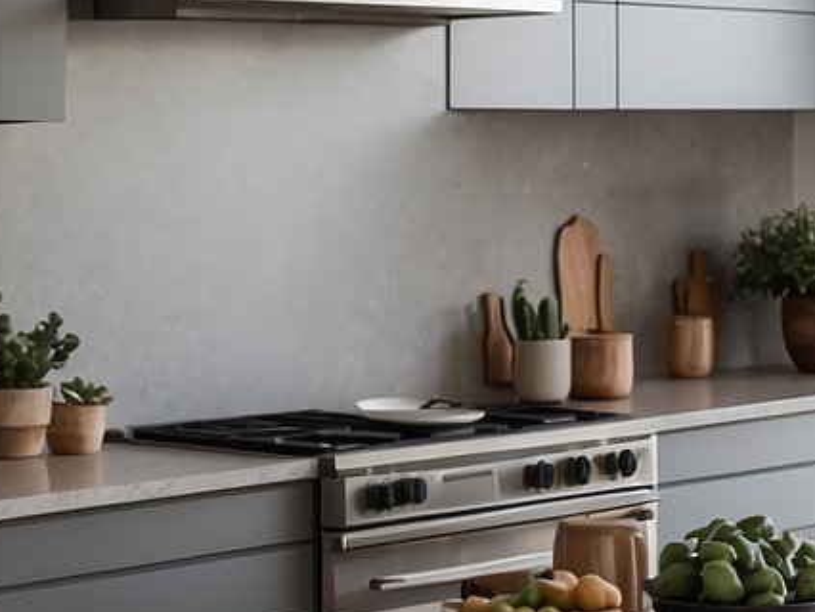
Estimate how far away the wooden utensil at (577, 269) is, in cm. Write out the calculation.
Edges: (576, 215), (576, 336)
True size ≈ 30.4 cm
Size in the image = 336 − 215 = 121 px
Focal length ≈ 2410 px
Distance = focal length × true size ÷ size in the image = 2410 × 30.4 ÷ 121 = 605.5 cm
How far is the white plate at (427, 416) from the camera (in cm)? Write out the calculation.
Edges: (356, 411), (483, 418)
True size ≈ 26.8 cm
Size in the image = √((483 − 356)² + (418 − 411)²) = 127 px
Distance = focal length × true size ÷ size in the image = 2410 × 26.8 ÷ 127 = 508.6 cm
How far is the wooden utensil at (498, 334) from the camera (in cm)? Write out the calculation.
Edges: (494, 291), (499, 388)
True size ≈ 23.4 cm
Size in the image = √((499 − 494)² + (388 − 291)²) = 97 px
Distance = focal length × true size ÷ size in the image = 2410 × 23.4 ÷ 97 = 581.4 cm
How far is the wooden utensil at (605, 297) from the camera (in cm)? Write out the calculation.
Edges: (604, 253), (605, 332)
True size ≈ 20.1 cm
Size in the image = √((605 − 604)² + (332 − 253)²) = 79 px
Distance = focal length × true size ÷ size in the image = 2410 × 20.1 ÷ 79 = 613.2 cm
